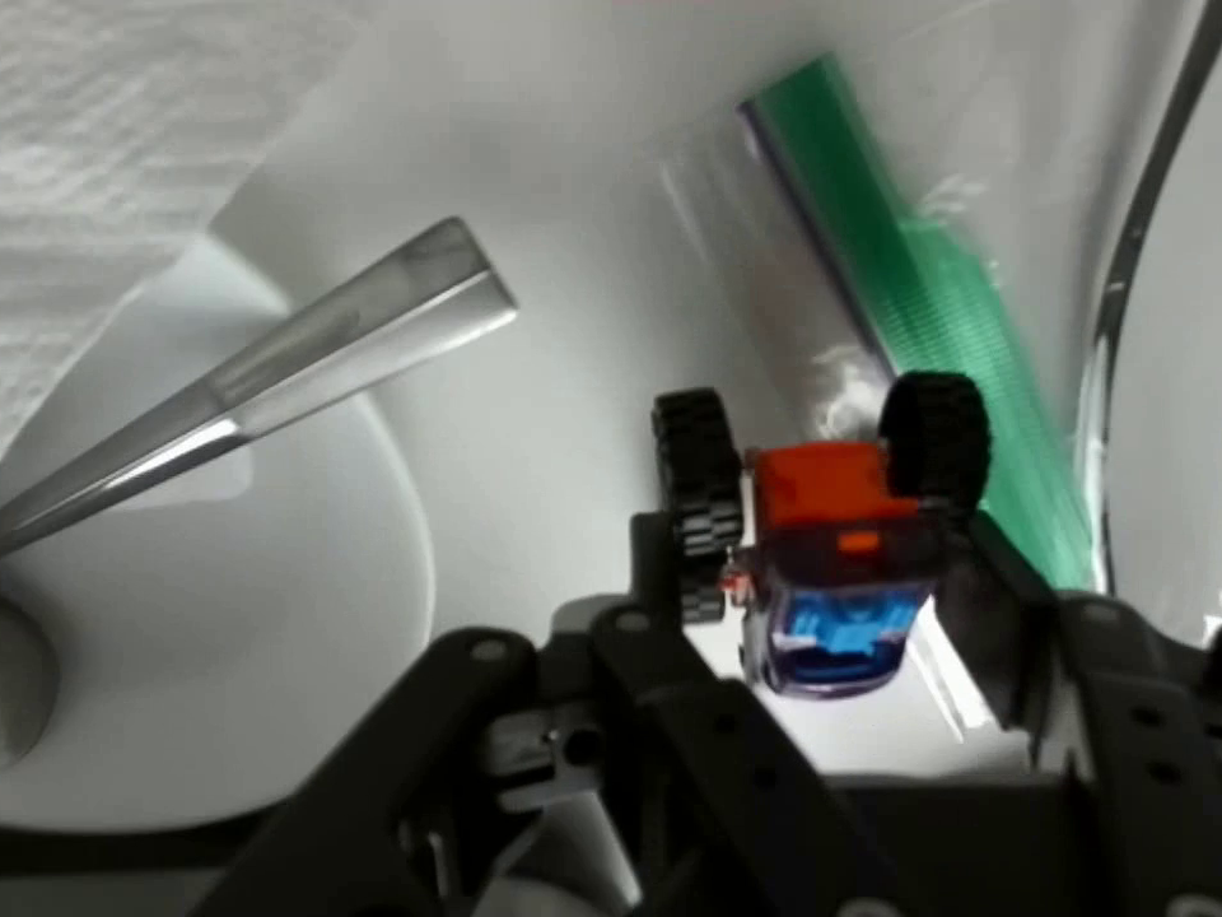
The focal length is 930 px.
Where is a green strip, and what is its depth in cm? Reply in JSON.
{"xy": [950, 345], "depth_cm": 17.5}
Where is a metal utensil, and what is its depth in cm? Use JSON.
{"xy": [327, 355], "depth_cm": 16.3}
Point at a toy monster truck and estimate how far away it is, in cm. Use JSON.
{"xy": [824, 548], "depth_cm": 14.4}
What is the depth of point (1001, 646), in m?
0.138
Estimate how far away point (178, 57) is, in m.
0.139
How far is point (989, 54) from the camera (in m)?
0.156
